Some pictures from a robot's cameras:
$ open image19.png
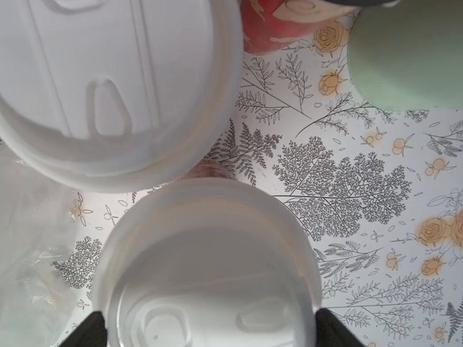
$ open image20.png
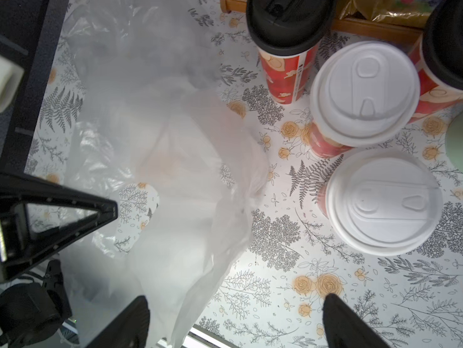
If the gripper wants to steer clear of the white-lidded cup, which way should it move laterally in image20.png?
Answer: left
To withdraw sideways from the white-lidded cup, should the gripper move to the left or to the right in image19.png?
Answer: right
